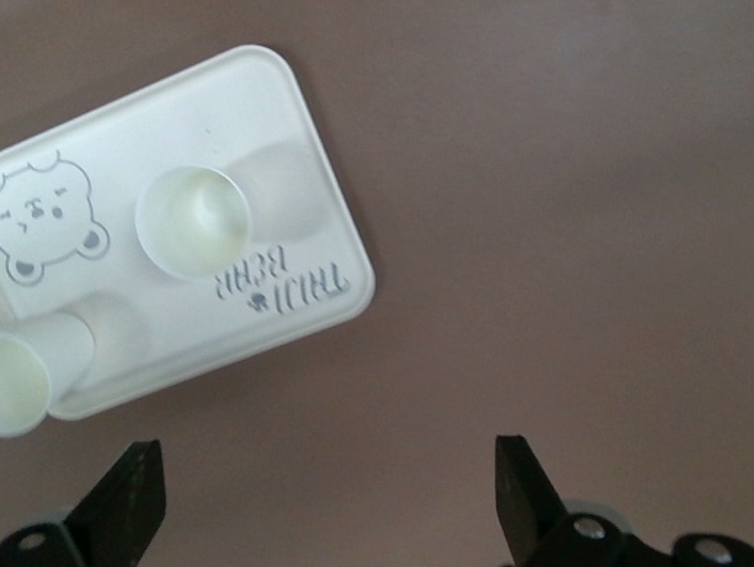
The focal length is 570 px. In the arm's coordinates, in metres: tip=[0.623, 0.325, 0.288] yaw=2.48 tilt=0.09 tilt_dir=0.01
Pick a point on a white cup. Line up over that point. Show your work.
White cup: pixel (6, 372)
Going straight down, the gripper lands at: (375, 255)
Gap right in the picture: about -0.249 m
Gap up in the picture: about -0.062 m
Picture right, in the arm's axes = (cos(yaw), sin(yaw)) = (cos(2.48), sin(2.48)) = (-0.789, 0.614)
Picture up, in the arm's axes = (-sin(yaw), cos(yaw)) = (-0.614, -0.789)
Move = gap right * picture right + gap up * picture up = -0.249 * (-0.789, 0.614) + (-0.062) * (-0.614, -0.789) = (0.235, -0.104) m
New position = tip + move = (0.623, 0.325) + (0.235, -0.104) = (0.858, 0.221) m
Distance to move = sqrt(0.235^2 + (-0.104)^2) = 0.257 m
Lined up before the move (within 0.02 m)? 0.257 >= 0.02, so no
